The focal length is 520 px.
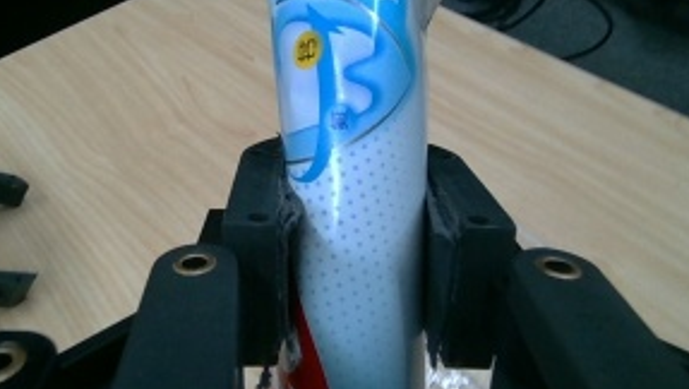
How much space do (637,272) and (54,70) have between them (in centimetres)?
46.8

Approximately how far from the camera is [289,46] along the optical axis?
0.287ft

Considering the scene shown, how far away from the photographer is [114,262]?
317mm

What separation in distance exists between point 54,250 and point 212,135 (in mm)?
135

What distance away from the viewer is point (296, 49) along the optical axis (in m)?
0.09

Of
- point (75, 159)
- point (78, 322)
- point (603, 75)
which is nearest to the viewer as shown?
point (78, 322)

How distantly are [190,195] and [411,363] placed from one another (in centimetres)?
28.5

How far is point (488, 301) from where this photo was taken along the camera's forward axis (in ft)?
0.27

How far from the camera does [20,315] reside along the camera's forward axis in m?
0.29

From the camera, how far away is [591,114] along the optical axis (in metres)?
0.40

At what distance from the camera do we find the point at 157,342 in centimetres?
5.8

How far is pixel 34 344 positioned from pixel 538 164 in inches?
14.05

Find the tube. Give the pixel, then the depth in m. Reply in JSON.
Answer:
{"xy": [361, 152], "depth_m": 0.085}

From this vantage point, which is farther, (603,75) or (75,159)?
(603,75)

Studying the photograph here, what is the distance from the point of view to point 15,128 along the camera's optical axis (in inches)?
15.40

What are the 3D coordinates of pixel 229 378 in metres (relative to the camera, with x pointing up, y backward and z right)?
(-0.019, -0.054, -0.012)

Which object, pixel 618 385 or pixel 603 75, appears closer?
pixel 618 385

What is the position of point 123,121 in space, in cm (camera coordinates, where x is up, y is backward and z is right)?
(5.8, -39.6, -17.4)
